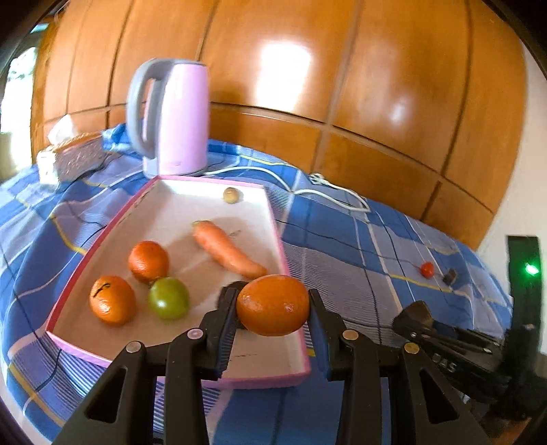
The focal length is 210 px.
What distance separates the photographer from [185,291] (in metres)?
0.15

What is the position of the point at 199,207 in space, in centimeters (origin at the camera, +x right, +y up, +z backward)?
(-10.9, 4.6, -30.1)

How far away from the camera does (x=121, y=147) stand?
20.15 inches

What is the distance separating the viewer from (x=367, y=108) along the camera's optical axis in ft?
1.40

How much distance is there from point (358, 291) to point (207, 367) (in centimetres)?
21.6

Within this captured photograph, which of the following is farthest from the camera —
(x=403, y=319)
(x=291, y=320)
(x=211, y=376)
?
(x=403, y=319)

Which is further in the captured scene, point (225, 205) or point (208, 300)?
point (225, 205)

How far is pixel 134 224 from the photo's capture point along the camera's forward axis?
225 millimetres

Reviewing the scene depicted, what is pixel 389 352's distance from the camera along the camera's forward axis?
66mm

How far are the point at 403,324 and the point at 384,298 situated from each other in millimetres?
74

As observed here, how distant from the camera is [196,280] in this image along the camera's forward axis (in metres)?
0.19

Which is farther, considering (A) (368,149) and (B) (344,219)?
(A) (368,149)

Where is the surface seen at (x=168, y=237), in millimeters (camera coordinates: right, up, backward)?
(-124, 2, -232)

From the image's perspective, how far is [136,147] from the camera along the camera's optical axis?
28.2 cm

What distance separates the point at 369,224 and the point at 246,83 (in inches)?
18.26

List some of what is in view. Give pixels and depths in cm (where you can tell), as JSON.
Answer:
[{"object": "patterned box", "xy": [74, 159]}, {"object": "small tan round fruit", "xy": [231, 195], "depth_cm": 32.2}, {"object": "white power cord", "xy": [336, 201]}, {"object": "green round fruit", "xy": [168, 299], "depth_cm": 13.5}, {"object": "pink-rimmed tray", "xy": [109, 228], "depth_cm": 18.1}, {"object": "pink electric kettle", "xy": [171, 118], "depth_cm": 29.9}]

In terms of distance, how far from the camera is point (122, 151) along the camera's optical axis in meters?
0.48

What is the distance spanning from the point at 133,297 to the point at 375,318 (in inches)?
9.31
